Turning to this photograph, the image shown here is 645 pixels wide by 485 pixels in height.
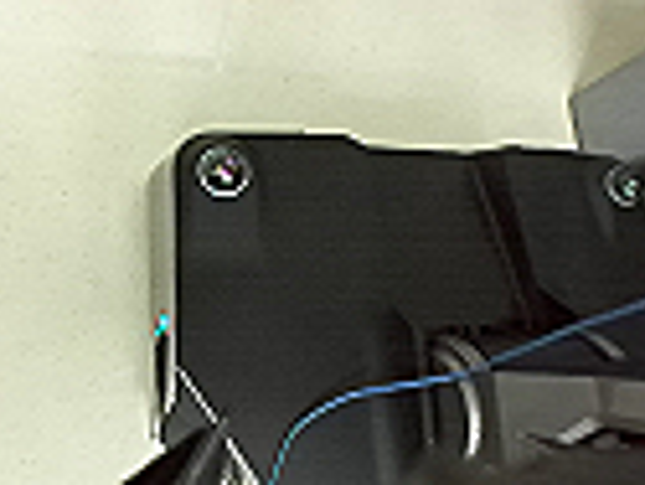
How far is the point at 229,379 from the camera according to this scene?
421 millimetres

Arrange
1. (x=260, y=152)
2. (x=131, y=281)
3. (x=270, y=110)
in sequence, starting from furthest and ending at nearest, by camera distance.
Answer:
(x=270, y=110), (x=131, y=281), (x=260, y=152)

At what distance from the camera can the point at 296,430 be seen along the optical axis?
42.0 cm

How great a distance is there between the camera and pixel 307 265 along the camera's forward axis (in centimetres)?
47.7

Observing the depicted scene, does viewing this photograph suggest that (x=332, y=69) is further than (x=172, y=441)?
Yes

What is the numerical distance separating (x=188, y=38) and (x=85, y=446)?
0.669 m

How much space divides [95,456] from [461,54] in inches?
39.27

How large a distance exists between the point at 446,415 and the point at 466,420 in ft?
0.060

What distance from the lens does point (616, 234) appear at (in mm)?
638

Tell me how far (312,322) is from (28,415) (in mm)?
457

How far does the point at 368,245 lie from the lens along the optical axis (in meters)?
0.503

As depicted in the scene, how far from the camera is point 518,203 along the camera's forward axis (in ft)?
1.958

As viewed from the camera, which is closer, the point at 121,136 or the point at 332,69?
the point at 121,136

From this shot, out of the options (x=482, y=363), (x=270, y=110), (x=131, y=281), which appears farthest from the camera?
(x=270, y=110)

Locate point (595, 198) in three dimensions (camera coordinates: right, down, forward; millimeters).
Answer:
(357, -58, 643)

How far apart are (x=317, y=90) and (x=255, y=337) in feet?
1.886

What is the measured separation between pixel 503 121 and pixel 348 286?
0.705 m

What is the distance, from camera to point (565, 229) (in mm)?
610

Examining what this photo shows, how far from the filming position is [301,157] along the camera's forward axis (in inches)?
20.15

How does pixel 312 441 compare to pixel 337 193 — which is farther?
pixel 337 193

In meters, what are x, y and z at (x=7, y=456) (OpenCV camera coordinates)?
(-0.426, 0.291, 0.604)

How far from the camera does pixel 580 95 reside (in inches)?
41.90

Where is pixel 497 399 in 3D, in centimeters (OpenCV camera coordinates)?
(13.8, 12.4, 38.0)
